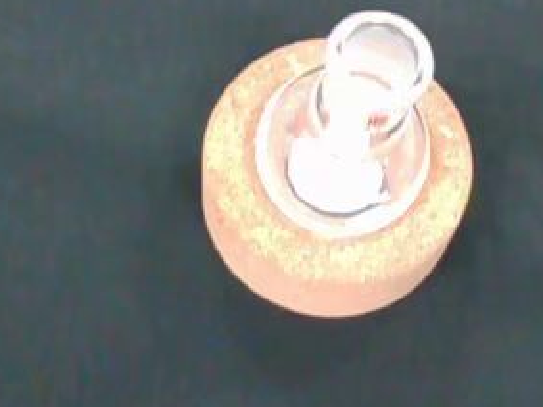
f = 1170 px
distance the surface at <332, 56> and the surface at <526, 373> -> 0.124m
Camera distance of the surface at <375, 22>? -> 0.288m
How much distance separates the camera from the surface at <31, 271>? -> 0.353m
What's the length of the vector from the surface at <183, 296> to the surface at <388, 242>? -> 0.064m
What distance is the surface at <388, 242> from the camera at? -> 0.334m
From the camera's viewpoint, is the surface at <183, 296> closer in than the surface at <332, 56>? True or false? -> False
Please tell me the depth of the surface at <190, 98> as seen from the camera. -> 0.377m
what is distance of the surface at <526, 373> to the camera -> 0.349m
